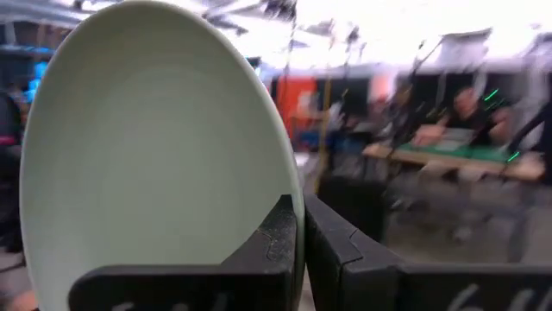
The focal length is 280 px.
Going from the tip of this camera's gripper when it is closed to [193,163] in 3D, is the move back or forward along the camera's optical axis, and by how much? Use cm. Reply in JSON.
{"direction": "forward", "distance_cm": 3.3}

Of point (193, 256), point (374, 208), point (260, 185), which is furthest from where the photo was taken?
point (374, 208)

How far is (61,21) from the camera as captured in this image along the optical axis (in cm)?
463.6

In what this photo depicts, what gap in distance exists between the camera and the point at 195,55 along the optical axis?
5.07 inches

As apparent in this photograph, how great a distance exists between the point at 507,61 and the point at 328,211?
4399mm

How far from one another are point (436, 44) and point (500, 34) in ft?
2.33

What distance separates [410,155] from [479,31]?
2214mm

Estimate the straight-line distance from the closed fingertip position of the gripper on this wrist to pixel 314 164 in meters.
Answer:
3.46

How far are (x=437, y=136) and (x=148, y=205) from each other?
3.07m

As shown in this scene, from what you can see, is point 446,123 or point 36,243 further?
point 446,123

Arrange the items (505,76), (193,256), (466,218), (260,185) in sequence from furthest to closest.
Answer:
(505,76) > (466,218) > (193,256) > (260,185)

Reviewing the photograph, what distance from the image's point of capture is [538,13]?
3.26m

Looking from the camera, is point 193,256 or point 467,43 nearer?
point 193,256

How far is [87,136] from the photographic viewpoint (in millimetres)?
163

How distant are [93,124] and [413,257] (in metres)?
2.66

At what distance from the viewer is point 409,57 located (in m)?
3.80

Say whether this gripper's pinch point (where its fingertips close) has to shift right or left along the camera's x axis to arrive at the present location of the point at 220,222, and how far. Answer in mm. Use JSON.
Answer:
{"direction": "left", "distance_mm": 37}

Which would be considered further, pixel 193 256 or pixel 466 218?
pixel 466 218

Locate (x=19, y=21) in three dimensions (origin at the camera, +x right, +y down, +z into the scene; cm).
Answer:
(-389.1, -207.4, 425.1)

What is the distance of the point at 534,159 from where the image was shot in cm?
226.5

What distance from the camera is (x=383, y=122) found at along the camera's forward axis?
10.639ft

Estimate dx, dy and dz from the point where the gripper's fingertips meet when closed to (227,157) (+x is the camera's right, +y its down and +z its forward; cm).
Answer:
(-3.3, -1.8, 2.4)

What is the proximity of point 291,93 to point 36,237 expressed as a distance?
4.30 m

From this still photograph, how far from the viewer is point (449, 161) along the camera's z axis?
7.470 ft

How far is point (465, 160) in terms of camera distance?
88.94 inches

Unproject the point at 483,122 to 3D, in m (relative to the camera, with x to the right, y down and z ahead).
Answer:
(2.115, -0.359, 2.828)

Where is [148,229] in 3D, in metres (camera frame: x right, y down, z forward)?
(-0.069, 0.039, 0.153)
